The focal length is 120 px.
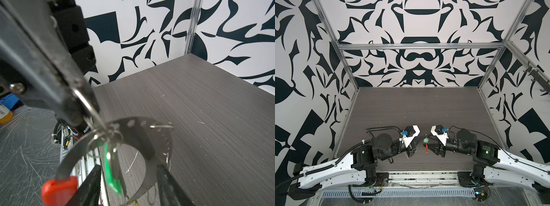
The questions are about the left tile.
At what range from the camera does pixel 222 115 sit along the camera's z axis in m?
0.454

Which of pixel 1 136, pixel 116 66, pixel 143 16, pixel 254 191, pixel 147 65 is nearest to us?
pixel 254 191

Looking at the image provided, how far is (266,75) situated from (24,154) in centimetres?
101.0

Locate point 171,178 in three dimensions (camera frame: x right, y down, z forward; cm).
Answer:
(2.1, 4.6, 7.5)

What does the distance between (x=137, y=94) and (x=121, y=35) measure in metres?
0.313

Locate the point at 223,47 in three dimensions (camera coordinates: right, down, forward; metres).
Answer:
(0.454, -0.276, 0.645)

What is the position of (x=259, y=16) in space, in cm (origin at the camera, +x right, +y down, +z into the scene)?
(48.2, -32.3, 49.9)

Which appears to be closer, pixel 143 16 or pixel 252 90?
pixel 252 90

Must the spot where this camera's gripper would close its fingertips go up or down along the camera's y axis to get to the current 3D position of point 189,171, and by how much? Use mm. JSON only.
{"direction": "down", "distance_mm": 129}

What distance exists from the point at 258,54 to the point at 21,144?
40.85 inches

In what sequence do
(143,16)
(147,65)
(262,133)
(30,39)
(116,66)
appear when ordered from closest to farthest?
(30,39), (262,133), (143,16), (116,66), (147,65)

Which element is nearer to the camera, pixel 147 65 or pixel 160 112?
pixel 160 112

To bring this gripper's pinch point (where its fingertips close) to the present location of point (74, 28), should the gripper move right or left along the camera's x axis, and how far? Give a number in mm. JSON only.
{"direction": "left", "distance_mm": 48}

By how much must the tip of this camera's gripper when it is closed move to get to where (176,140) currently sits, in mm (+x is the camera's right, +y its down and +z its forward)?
(135, 67, 303)

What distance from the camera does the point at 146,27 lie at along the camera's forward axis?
649 millimetres

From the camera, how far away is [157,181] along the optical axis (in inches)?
3.64

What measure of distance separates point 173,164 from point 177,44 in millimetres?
725

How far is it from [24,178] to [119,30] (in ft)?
2.242

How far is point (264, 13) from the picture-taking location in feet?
1.588

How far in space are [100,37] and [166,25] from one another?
15.40 inches

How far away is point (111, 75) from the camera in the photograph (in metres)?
0.725

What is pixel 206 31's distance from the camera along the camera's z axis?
70.4 cm

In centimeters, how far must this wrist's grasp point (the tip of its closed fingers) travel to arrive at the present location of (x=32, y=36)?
9.7

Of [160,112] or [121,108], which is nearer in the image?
[160,112]

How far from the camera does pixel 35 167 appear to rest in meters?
0.356

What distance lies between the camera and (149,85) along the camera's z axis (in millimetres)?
610

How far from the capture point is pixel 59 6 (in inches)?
3.41
